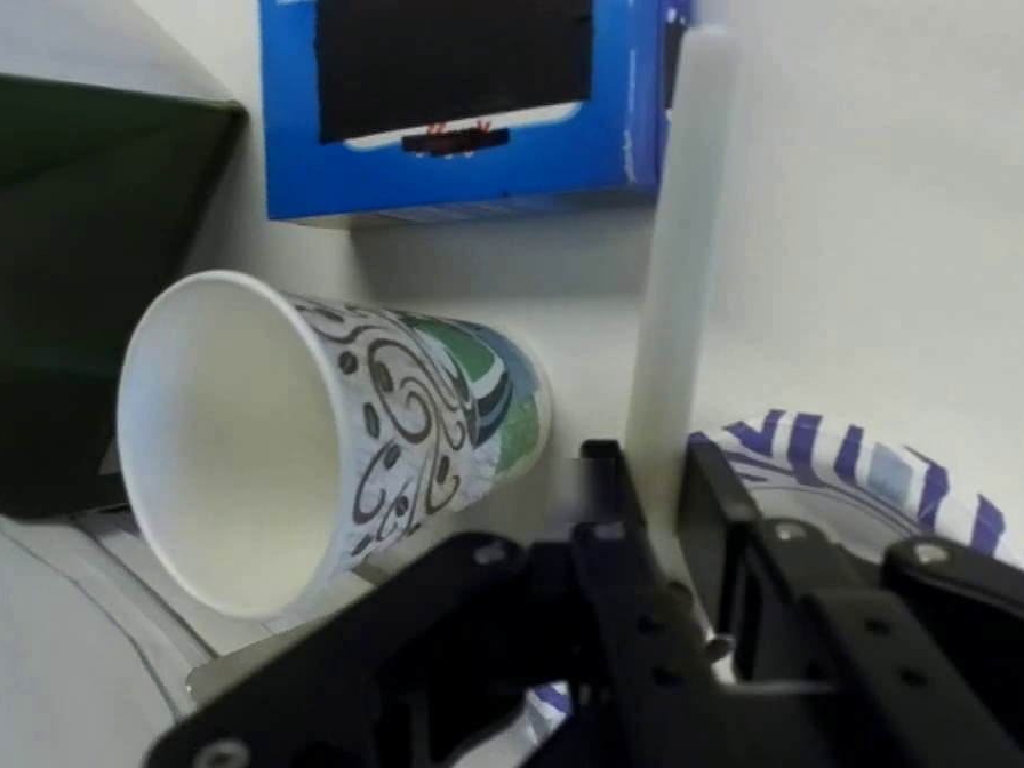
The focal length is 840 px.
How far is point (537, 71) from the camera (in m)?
0.227
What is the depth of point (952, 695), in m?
0.085
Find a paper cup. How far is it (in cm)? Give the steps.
Location: (329, 418)
Opposite edges: (236, 272), (394, 541)
Span in pixels = √((394 − 236)² + (541 − 272)²) = 312 px
Physical span ≈ 7.7 cm
Distance from the camera = focal length × physical span / span in pixels = 840 × 7.7 / 312 = 20.7 cm
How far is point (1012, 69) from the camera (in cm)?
20.3
